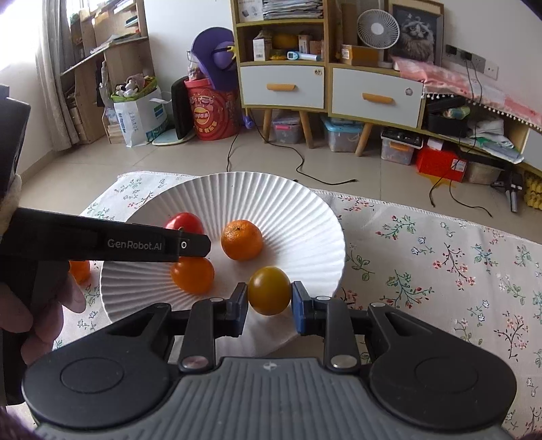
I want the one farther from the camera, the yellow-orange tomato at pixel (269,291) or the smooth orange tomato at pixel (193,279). The smooth orange tomato.
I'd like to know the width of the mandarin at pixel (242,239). 3.7 cm.
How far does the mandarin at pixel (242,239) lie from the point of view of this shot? 21.3 cm.
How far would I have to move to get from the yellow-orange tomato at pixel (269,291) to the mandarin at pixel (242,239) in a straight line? 8.5 cm.
